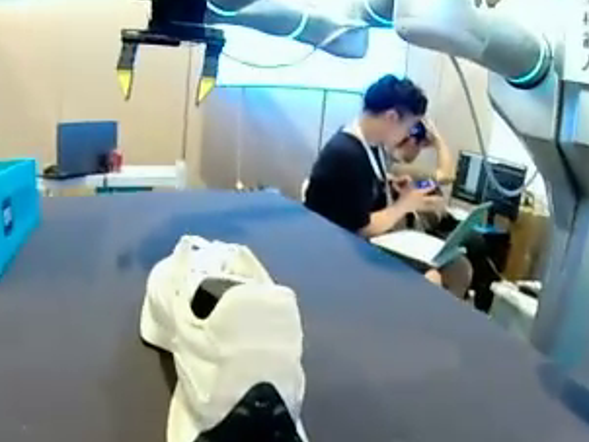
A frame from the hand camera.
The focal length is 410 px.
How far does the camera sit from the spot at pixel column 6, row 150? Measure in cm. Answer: It's about 220.8 cm away.
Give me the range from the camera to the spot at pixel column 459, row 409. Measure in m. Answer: Roughly 0.308 m.
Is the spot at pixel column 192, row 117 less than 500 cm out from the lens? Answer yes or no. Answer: Yes.
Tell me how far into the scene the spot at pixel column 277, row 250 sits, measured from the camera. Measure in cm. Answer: The spot at pixel column 277, row 250 sits about 69.0 cm away.
